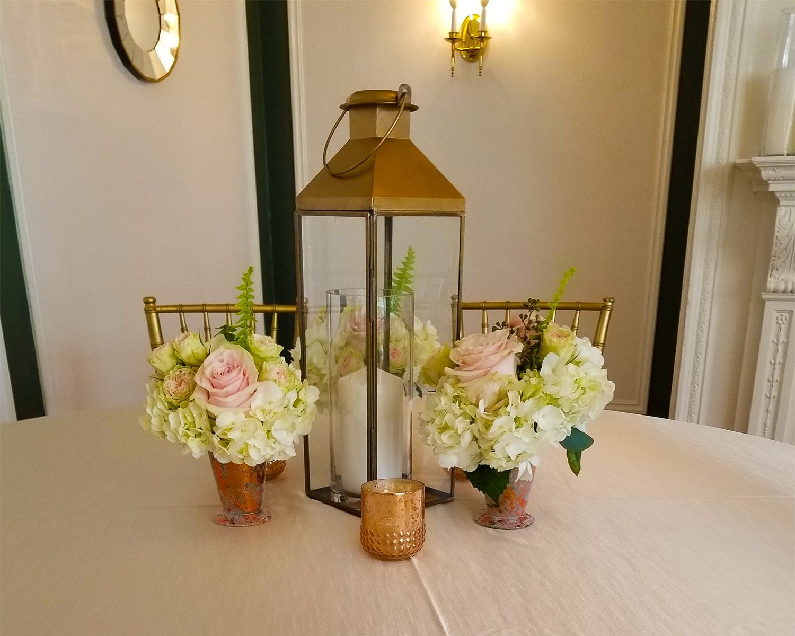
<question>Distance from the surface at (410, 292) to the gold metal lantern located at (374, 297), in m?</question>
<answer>0.046 m</answer>
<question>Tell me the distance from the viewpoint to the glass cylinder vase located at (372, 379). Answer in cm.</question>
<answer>88.0 cm</answer>
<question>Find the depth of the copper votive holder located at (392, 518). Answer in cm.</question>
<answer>80.4 cm</answer>
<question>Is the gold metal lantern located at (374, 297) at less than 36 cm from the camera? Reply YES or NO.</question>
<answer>NO</answer>
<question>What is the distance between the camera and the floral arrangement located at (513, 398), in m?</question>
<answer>0.802 m</answer>
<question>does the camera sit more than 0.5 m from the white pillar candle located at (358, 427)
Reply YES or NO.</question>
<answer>YES</answer>
